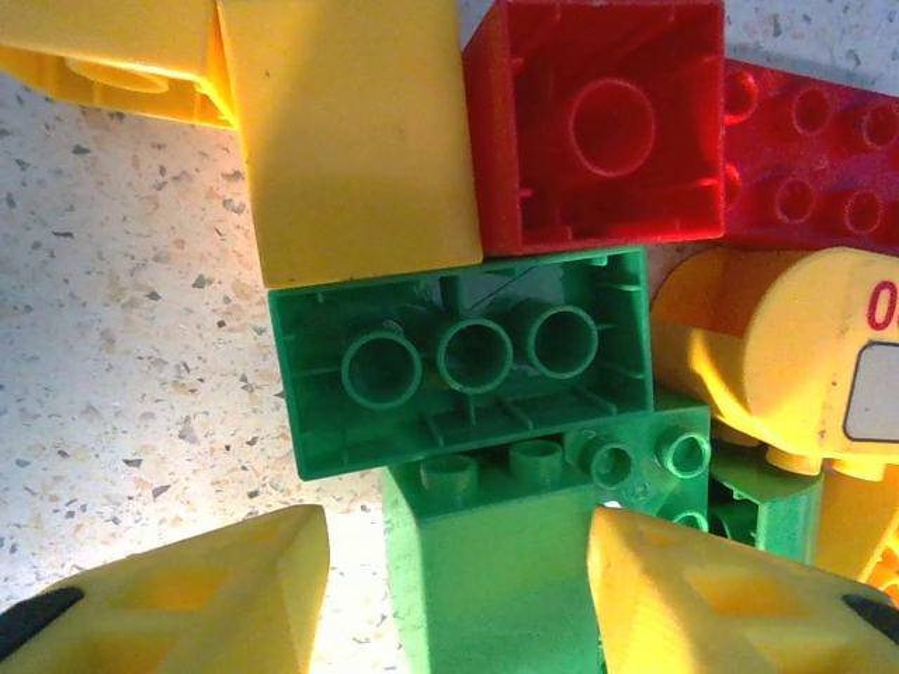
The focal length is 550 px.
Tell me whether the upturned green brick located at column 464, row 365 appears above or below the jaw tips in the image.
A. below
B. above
B.
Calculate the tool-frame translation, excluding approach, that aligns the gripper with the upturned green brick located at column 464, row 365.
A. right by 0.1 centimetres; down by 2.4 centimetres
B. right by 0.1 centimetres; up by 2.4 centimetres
B.
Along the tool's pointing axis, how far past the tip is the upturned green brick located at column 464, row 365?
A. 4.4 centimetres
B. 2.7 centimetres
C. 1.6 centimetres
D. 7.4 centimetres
C.
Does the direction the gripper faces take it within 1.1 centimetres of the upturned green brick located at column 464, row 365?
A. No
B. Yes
A.
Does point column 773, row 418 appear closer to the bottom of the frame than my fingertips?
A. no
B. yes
A.
